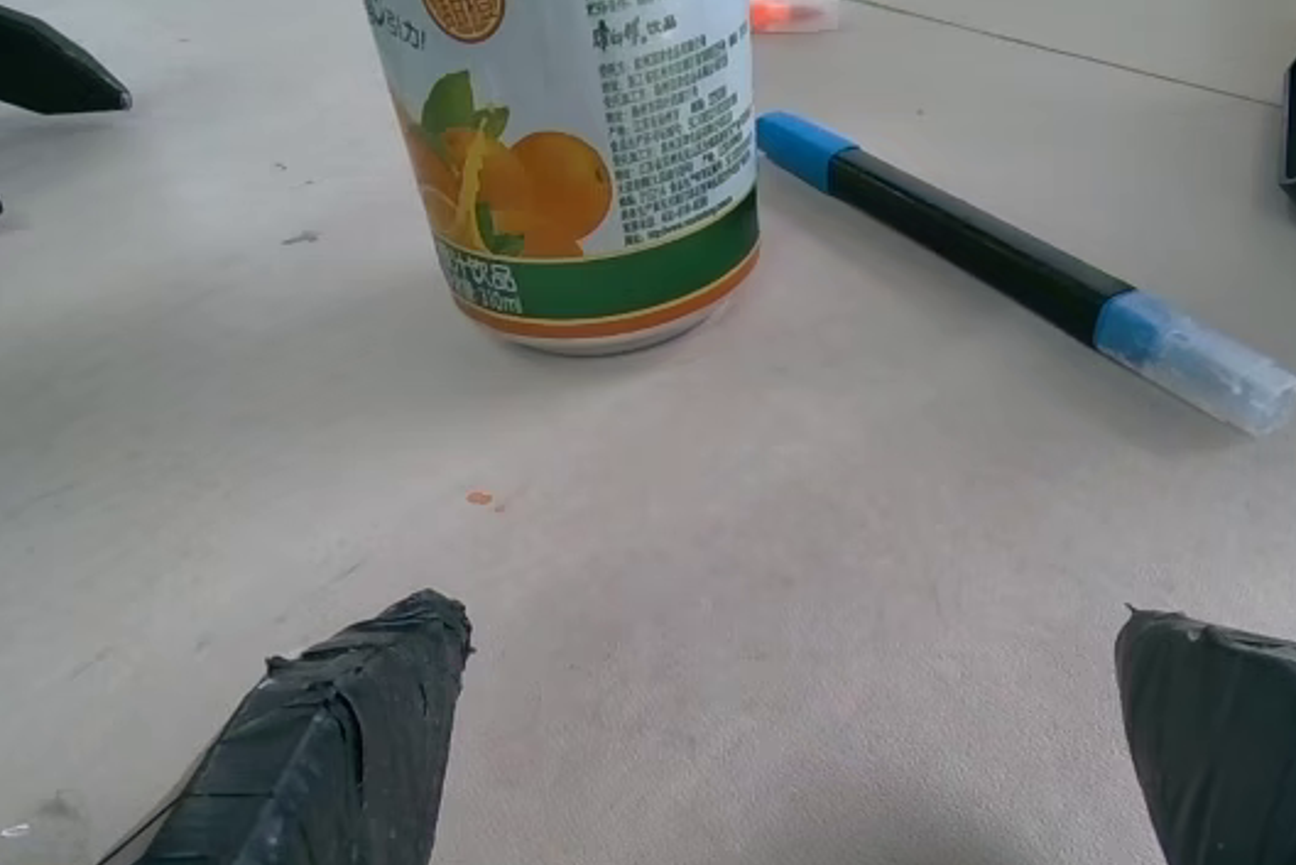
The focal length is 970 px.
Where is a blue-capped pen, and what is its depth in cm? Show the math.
Location: (1216, 373)
Opposite edges: (1010, 295), (1039, 241)
Apparent size = √((1039 - 1010)² + (295 - 241)²) = 61 px
Real size ≈ 1.1 cm
Distance from the camera = focal length · real size / apparent size = 970 · 1.1 / 61 = 17.5 cm
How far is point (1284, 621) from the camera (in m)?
0.130
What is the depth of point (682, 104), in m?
0.158
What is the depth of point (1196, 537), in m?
0.142
